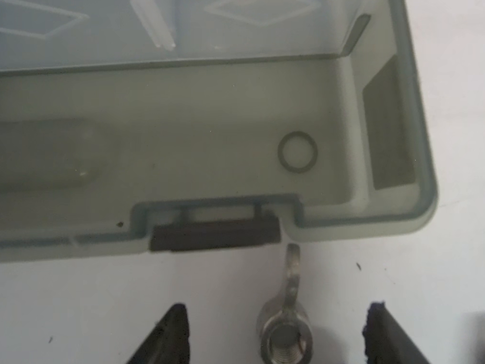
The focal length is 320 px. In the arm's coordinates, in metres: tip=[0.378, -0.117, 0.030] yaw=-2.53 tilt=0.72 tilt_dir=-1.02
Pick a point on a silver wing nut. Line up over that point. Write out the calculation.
Silver wing nut: pixel (284, 346)
Spot straight below the gripper: (274, 317)
Error right in the image ≈ 0.003 m
Error up in the image ≈ -0.010 m
Image right, in the arm's axes = (cos(yaw), sin(yaw)) = (cos(-2.53), sin(-2.53)) = (-0.819, -0.574)
Image up, in the arm's axes = (-sin(yaw), cos(yaw)) = (0.574, -0.819)
Move = error right × image right + error up × image up = 0.003 × (-0.819, -0.574) + (-0.010) × (0.574, -0.819) = (-0.008, 0.006) m
New position = tip + move = (0.378, -0.117) + (-0.008, 0.006) = (0.370, -0.111) m
Distance to move = √((-0.008)² + 0.006²) = 0.010 m
Lined up before the move (within 0.02 m)? 0.010 < 0.02, so yes
